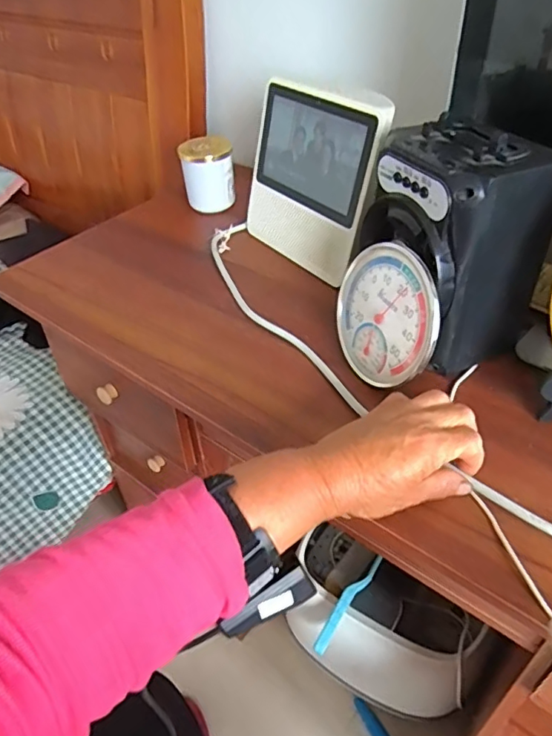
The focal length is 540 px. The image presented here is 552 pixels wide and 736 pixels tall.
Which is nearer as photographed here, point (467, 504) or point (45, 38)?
point (467, 504)

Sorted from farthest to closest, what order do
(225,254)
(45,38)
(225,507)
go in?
1. (45,38)
2. (225,254)
3. (225,507)

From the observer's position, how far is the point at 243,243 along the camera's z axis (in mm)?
703

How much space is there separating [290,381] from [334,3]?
80.1 cm

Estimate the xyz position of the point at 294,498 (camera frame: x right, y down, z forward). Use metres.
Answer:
(0.012, 0.086, 0.351)

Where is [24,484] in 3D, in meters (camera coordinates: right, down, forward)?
(-0.390, 0.180, 0.835)

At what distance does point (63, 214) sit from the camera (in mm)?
1265

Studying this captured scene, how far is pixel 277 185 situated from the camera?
0.645m

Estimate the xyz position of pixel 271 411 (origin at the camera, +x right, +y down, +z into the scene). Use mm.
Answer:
(-4, 39, 481)

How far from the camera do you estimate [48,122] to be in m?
1.141

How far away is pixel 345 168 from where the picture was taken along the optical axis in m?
0.560

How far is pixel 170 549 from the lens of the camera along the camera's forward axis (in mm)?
311

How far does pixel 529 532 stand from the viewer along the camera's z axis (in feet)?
1.229

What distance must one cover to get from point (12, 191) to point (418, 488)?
1.191 m

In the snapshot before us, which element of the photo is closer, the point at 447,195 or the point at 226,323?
the point at 447,195

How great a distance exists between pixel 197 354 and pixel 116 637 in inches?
11.98

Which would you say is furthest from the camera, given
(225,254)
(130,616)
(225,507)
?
(225,254)

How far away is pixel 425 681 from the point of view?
0.788m

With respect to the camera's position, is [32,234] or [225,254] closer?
[225,254]

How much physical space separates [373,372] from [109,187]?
849 millimetres

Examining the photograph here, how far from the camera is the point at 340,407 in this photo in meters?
0.474

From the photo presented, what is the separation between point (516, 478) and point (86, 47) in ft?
3.145

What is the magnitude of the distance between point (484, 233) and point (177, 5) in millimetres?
619
